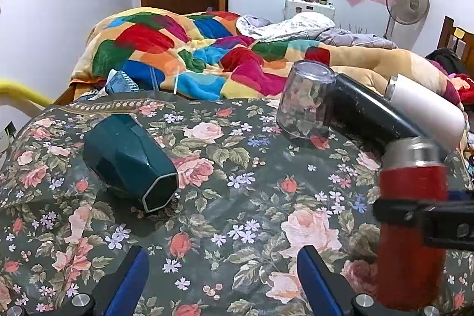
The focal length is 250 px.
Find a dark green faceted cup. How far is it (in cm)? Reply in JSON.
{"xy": [131, 171], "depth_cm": 20.4}
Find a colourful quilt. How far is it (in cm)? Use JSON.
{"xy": [206, 52], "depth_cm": 74.7}
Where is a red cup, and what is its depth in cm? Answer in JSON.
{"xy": [411, 233], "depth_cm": 13.0}
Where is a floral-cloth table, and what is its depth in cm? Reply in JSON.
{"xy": [223, 208], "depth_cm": 24.2}
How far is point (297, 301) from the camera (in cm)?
18.1
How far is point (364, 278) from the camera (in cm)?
18.7
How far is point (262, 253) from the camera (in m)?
0.21
